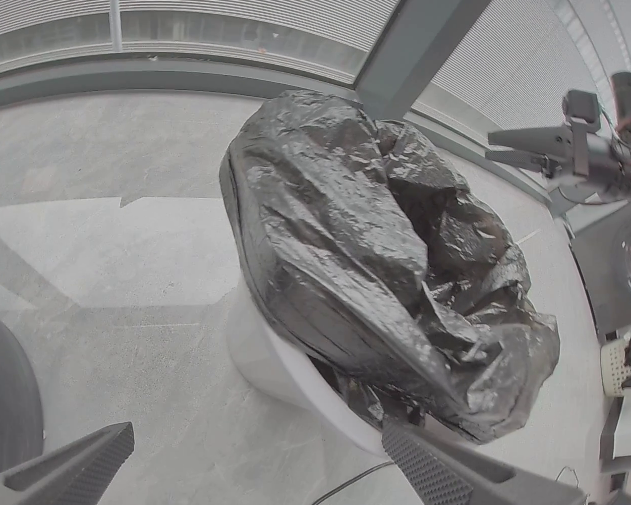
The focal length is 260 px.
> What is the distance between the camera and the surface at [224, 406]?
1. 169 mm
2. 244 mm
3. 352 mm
2.
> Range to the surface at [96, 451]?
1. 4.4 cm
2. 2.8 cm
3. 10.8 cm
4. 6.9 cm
1.
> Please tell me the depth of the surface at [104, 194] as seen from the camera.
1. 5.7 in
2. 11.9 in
2.
